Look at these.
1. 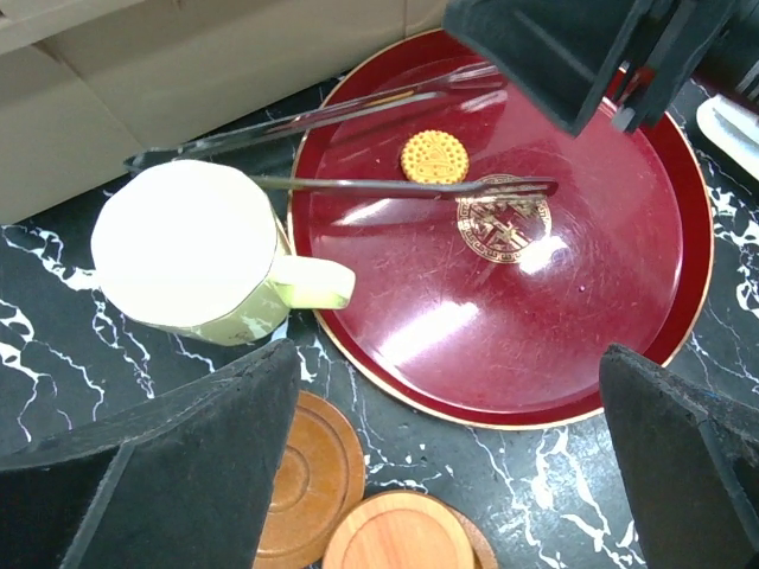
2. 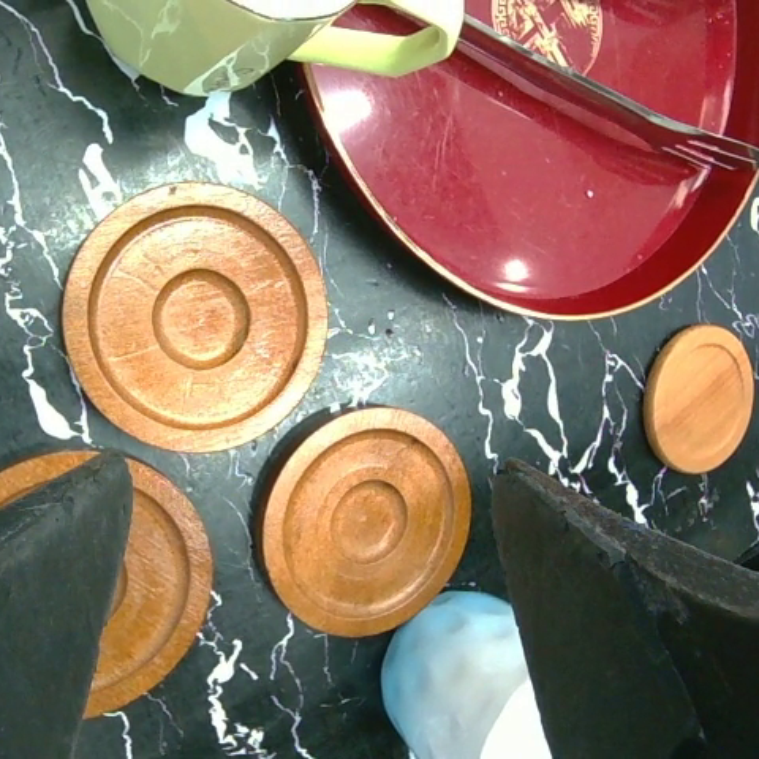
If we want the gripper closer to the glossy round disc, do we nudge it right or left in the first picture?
Right
